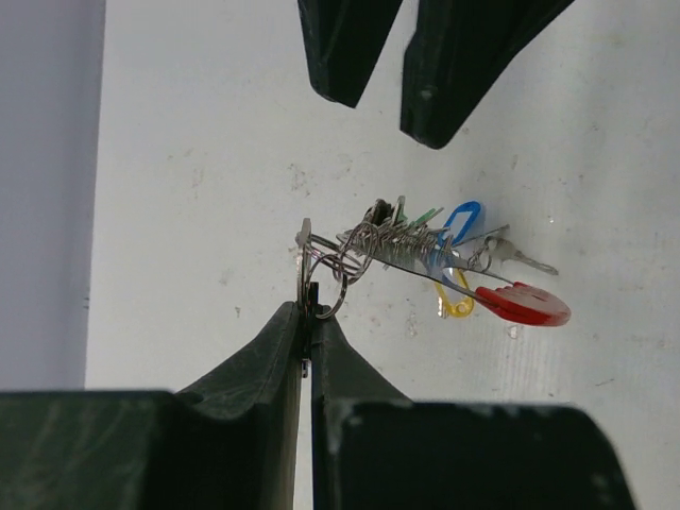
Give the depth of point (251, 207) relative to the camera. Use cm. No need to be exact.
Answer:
about 47 cm
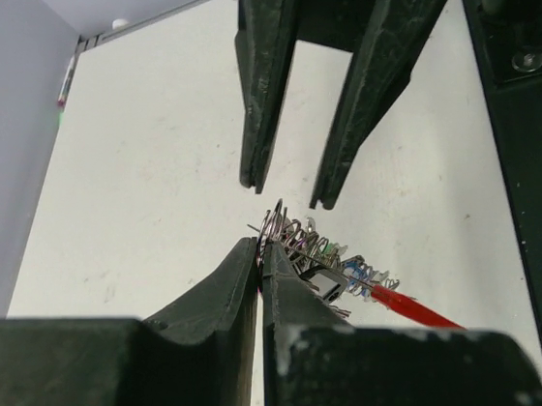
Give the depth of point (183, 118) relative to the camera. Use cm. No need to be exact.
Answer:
about 65 cm
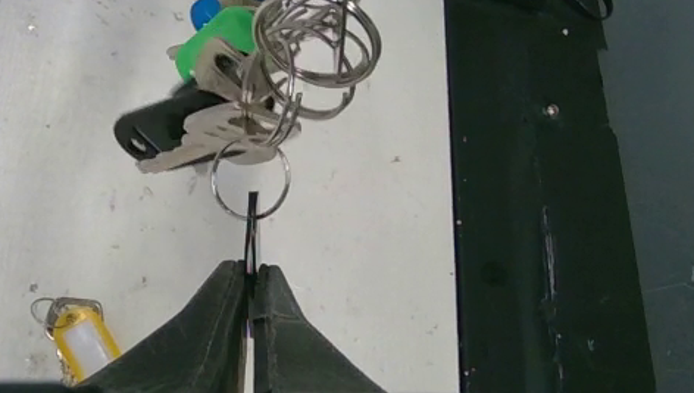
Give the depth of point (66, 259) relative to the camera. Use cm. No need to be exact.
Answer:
about 28 cm
